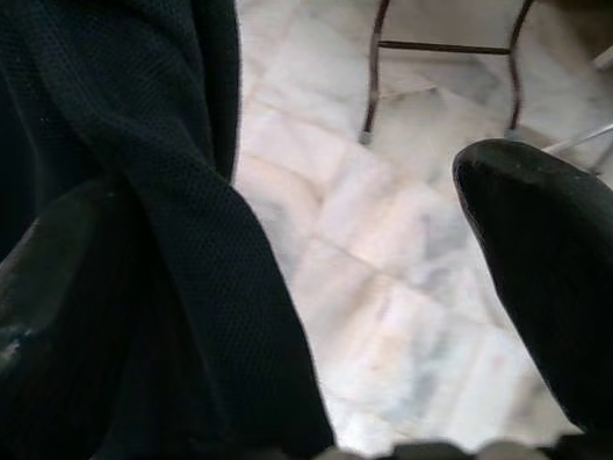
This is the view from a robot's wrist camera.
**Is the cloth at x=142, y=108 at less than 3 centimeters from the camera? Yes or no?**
no

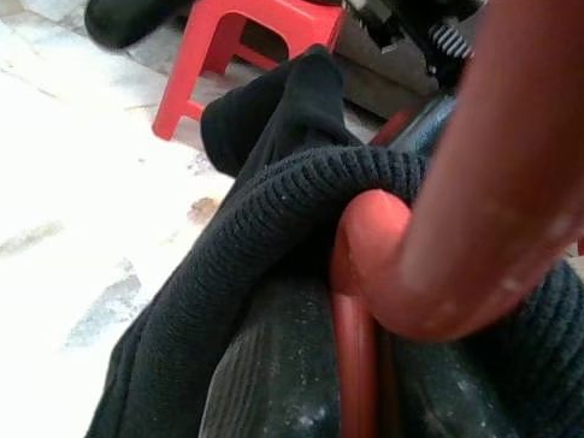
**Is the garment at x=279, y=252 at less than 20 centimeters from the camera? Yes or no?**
yes

